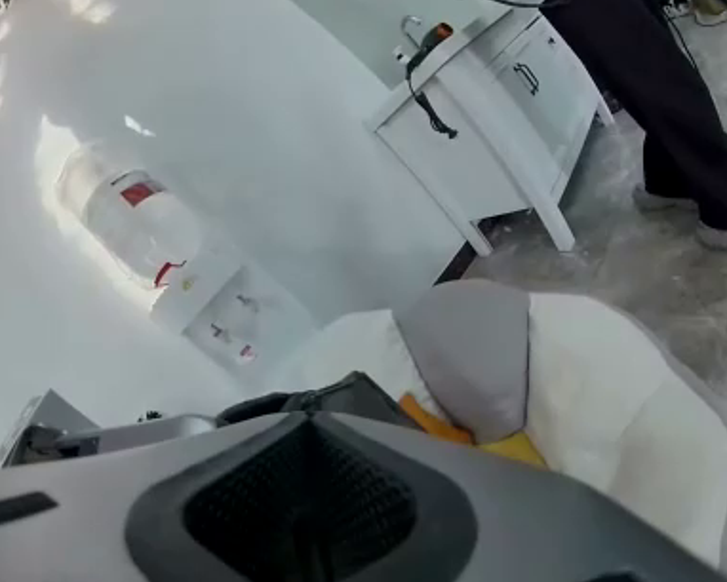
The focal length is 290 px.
camera to the surface at [98, 156] longer than camera to the surface at [324, 293]? Return JSON.
Answer: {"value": false}
how far away is the surface at [345, 318] from the surface at [78, 316]
(Unit: m) Return JSON.
Answer: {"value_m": 0.96}
How much distance separates the camera from the surface at [78, 316], in m? Return JSON.
Answer: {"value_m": 0.73}
Can you tell me whether the surface at [457, 99] or the surface at [345, 318] is closer to the camera? Return JSON.
Answer: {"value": "surface at [345, 318]"}
